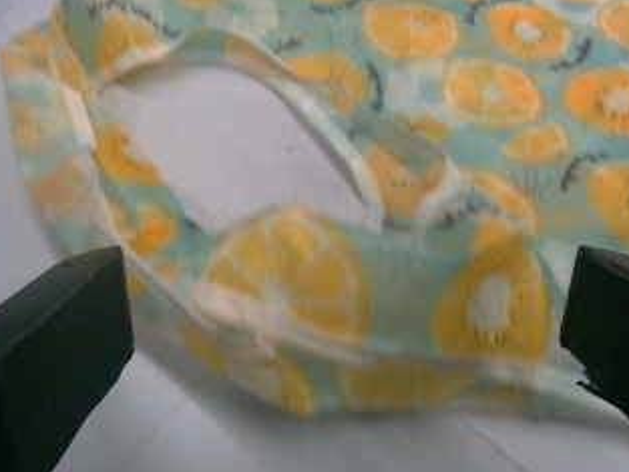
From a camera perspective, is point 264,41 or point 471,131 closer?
point 471,131

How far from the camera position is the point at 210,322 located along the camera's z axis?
11.5 centimetres

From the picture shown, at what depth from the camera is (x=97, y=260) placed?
0.082 m

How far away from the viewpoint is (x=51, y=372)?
64 millimetres

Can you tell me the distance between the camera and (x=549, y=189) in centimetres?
18.1

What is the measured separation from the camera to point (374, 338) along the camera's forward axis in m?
0.107

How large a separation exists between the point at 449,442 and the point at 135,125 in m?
0.192

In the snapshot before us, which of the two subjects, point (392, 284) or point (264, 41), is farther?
point (264, 41)

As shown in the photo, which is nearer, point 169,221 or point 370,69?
point 169,221

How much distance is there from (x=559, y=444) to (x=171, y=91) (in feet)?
0.732

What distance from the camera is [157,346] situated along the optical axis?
162 mm

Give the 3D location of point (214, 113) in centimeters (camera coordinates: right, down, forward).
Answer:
(-5.0, -6.1, 21.5)

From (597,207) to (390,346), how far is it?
0.120 metres

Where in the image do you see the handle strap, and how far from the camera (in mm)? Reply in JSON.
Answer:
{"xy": [352, 296], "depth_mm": 105}

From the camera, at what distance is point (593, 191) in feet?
0.581

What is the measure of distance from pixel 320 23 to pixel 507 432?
0.209m

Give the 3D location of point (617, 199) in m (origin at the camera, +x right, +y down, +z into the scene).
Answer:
(0.119, -0.014, 0.173)

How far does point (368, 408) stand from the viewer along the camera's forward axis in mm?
134
